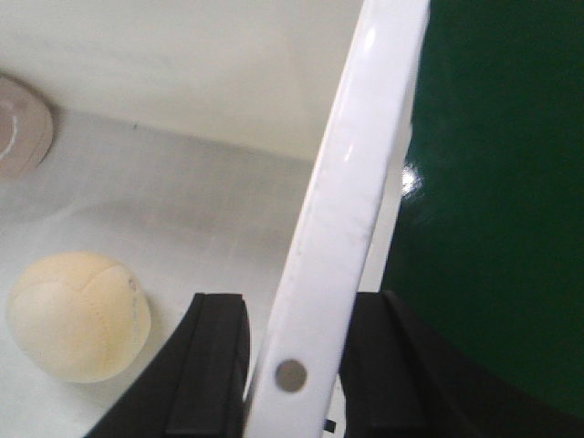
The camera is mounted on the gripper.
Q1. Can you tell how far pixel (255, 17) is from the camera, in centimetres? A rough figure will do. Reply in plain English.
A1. Relative to the camera, pixel (255, 17) sits at a depth of 20 centimetres.

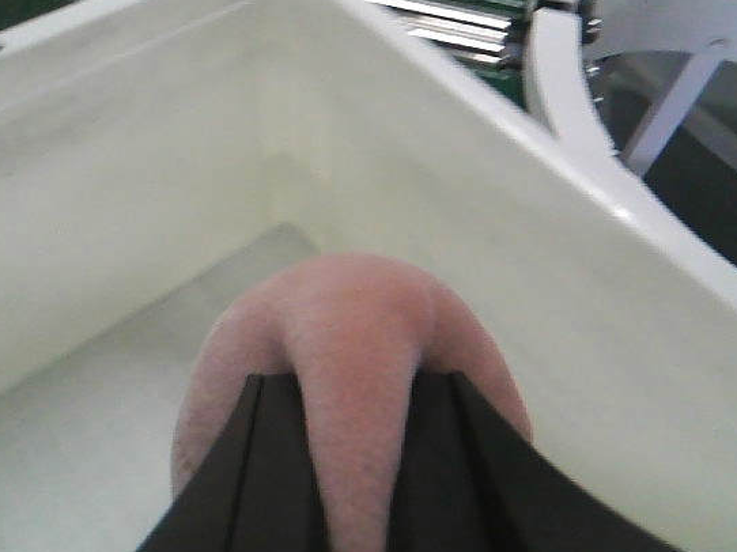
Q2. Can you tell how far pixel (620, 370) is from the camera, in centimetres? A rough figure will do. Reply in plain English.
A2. Relative to the camera, pixel (620, 370) sits at a depth of 26 centimetres.

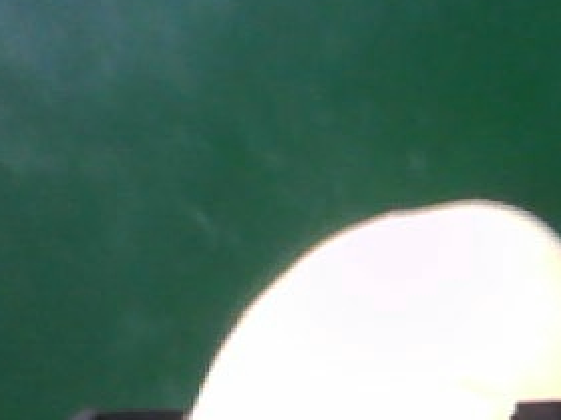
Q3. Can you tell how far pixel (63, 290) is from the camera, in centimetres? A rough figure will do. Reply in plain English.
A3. Relative to the camera, pixel (63, 290) sits at a depth of 20 centimetres.

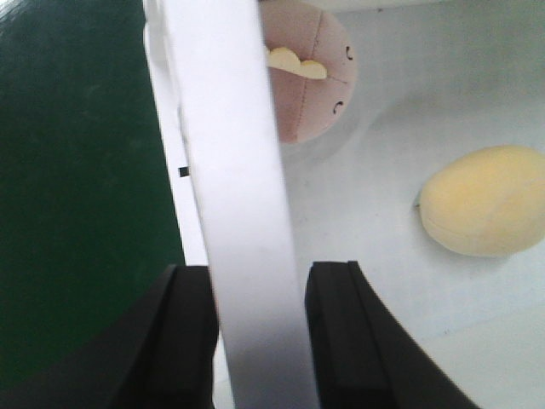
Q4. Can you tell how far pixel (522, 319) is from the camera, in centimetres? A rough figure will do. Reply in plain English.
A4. Relative to the camera, pixel (522, 319) sits at a depth of 33 centimetres.

